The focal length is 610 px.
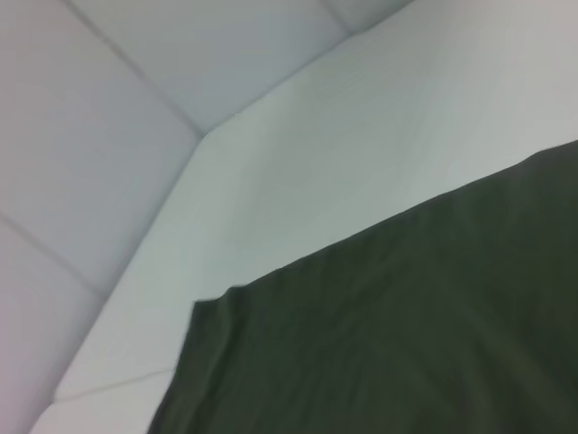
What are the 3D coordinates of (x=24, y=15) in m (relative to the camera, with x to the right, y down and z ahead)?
(-0.430, -0.328, 1.005)

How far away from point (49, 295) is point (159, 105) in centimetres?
41.3

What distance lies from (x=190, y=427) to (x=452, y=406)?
27.3 centimetres

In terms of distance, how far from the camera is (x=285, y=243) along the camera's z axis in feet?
2.190

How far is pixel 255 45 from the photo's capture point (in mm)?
1005

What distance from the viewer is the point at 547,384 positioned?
0.333 metres

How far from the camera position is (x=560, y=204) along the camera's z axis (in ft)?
1.357

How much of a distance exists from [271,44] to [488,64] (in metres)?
0.462

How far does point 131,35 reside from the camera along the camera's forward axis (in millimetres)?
1055

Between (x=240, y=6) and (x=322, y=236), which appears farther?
(x=240, y=6)

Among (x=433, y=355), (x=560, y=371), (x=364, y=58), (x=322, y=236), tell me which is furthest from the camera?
(x=364, y=58)

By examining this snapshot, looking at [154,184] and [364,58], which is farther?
[154,184]

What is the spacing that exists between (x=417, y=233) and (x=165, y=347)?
0.349 meters

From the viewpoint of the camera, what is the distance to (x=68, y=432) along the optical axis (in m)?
0.744

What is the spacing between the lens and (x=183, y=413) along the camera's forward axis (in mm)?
576

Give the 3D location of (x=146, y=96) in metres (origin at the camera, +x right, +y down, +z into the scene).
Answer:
(-0.263, -0.222, 1.130)

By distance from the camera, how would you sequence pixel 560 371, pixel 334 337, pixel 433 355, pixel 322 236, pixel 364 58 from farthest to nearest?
1. pixel 364 58
2. pixel 322 236
3. pixel 334 337
4. pixel 433 355
5. pixel 560 371

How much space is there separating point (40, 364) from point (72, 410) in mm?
141

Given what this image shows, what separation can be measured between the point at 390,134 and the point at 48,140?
1.932 ft

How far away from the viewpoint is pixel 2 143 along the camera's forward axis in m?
0.931

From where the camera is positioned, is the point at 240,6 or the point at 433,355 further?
the point at 240,6

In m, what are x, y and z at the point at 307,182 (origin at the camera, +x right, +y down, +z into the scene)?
(0.022, -0.041, 0.731)

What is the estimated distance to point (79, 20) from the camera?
1.064 metres
